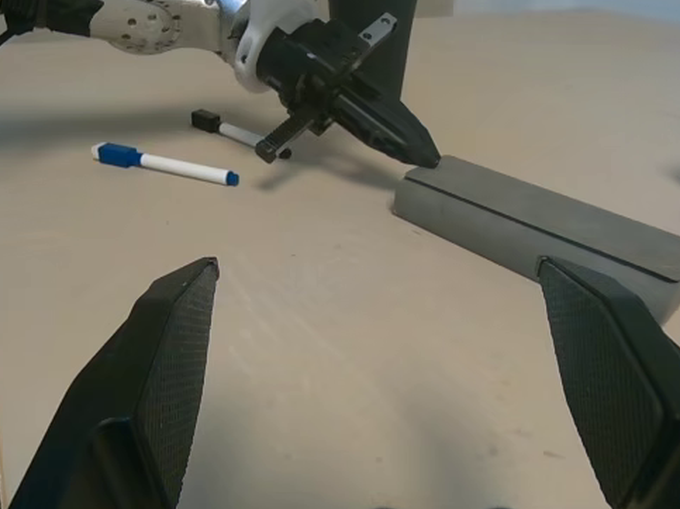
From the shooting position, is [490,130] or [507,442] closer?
[507,442]

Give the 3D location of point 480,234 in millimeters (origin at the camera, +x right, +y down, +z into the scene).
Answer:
(76, -11, 302)

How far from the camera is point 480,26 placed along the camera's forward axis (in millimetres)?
931

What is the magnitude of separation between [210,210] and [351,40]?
13.5 cm

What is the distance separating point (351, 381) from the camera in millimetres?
230

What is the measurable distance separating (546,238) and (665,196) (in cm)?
16.2

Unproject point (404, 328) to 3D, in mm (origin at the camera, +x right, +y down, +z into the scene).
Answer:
(30, 34, 258)

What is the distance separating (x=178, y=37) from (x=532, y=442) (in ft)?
1.063

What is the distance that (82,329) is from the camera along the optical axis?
0.248m

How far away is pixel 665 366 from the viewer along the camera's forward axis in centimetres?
8.6

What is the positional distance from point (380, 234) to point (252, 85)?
13.1 centimetres

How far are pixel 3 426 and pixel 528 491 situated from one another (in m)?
0.191

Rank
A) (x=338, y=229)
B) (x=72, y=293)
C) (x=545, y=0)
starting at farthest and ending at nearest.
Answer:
(x=545, y=0) → (x=338, y=229) → (x=72, y=293)

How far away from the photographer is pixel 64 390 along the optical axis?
0.220m

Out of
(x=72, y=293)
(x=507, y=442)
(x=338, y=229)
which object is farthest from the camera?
(x=338, y=229)

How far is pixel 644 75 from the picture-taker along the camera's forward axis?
2.257 feet

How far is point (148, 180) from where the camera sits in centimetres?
37.3

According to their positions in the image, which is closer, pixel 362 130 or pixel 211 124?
pixel 362 130

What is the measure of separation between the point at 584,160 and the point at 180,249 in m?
0.311

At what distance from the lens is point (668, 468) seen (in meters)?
0.081

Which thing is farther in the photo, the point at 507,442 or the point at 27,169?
the point at 27,169

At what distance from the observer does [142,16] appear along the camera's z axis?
13.80 inches

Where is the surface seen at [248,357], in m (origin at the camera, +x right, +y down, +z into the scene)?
(-0.039, 0.044, 0.239)
